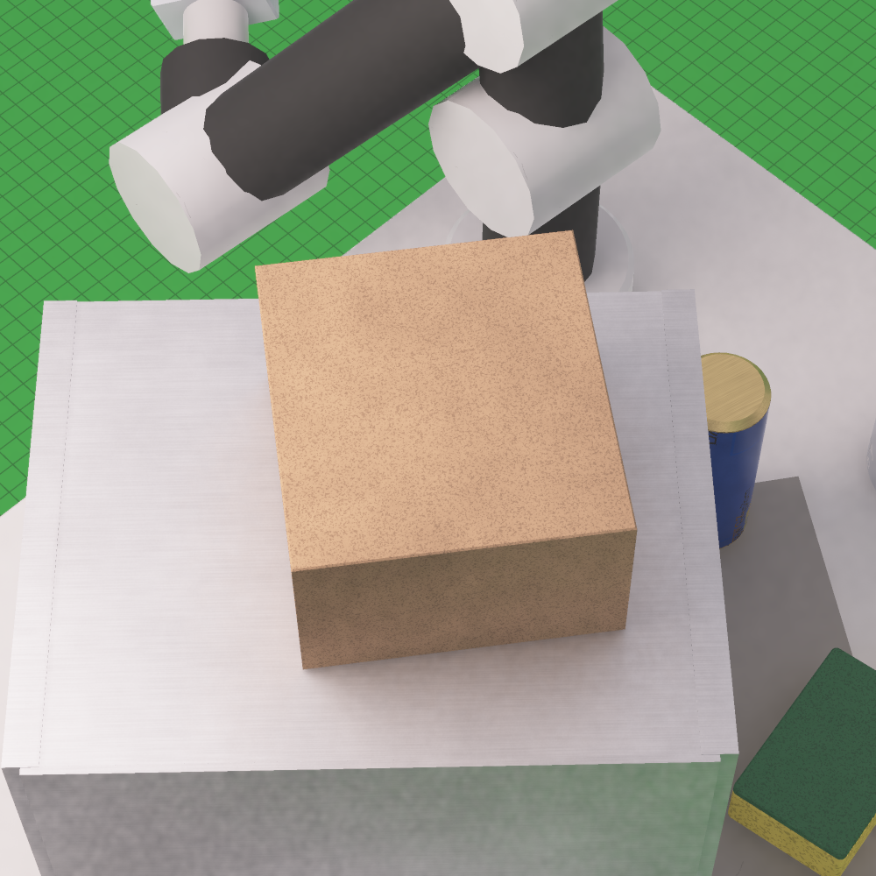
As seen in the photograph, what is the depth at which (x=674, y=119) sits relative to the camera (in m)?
1.583

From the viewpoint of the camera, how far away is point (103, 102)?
2708mm

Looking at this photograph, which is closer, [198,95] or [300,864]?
[300,864]

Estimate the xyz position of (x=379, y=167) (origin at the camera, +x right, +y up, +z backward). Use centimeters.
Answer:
(-6.5, 30.1, -265.2)

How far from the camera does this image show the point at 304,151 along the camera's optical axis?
4.500 feet

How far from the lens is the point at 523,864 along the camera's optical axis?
1139 millimetres

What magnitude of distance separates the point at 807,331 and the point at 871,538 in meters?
0.153

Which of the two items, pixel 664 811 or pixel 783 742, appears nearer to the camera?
pixel 664 811

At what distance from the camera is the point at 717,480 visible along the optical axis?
1.327 metres

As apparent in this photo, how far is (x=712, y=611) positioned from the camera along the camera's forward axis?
3.574 ft

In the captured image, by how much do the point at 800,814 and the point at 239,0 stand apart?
24.00 inches

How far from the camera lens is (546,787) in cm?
106.8

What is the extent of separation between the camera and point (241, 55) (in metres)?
1.444

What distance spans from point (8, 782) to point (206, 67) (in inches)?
21.01

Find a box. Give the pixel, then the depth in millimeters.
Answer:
[445,449], 1033 millimeters

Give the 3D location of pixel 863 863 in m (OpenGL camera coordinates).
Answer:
(0.230, -0.230, -1.288)

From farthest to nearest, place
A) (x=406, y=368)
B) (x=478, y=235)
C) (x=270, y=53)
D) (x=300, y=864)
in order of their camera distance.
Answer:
1. (x=270, y=53)
2. (x=478, y=235)
3. (x=300, y=864)
4. (x=406, y=368)

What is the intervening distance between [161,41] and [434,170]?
0.373 meters
